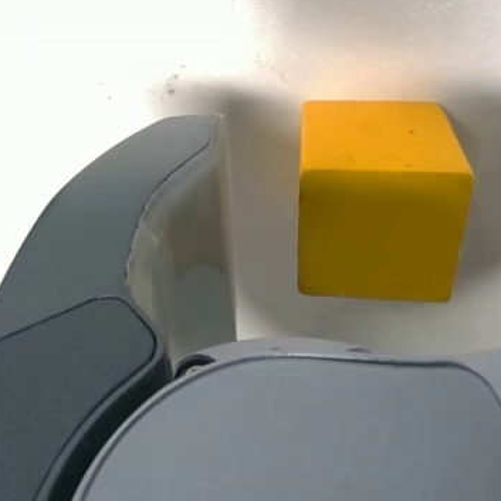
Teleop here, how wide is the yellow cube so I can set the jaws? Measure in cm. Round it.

4

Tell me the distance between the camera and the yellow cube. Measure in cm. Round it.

12

